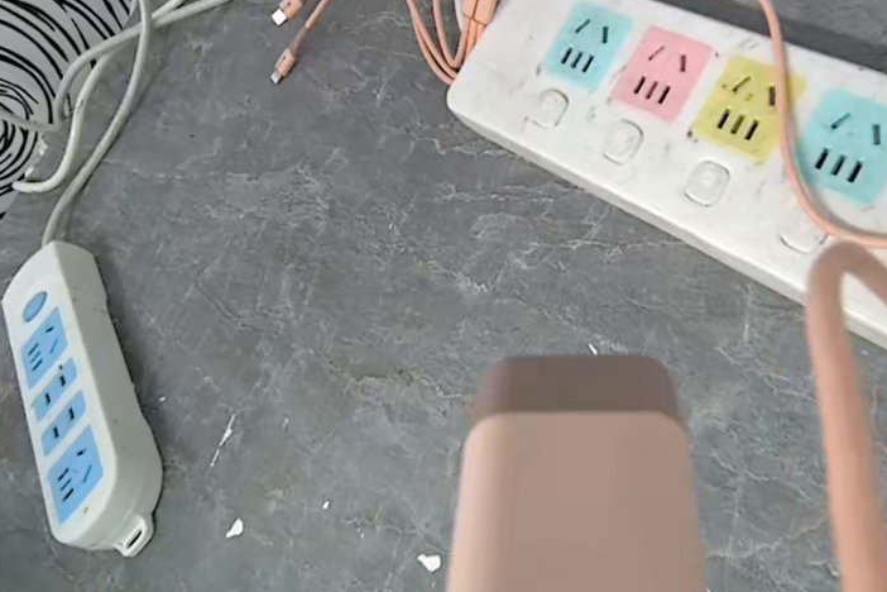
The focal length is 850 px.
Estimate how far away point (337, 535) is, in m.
0.374
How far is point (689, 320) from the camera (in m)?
0.331
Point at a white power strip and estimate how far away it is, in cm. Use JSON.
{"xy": [96, 453], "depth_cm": 42.8}
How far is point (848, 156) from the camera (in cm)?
29.2
